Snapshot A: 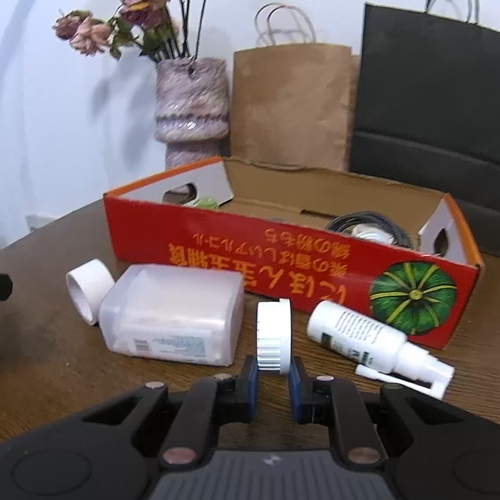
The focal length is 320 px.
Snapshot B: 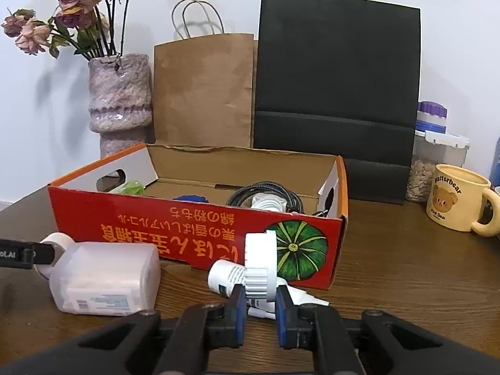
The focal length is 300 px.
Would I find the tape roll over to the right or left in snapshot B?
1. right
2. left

2

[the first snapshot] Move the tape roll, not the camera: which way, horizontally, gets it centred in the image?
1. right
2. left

1

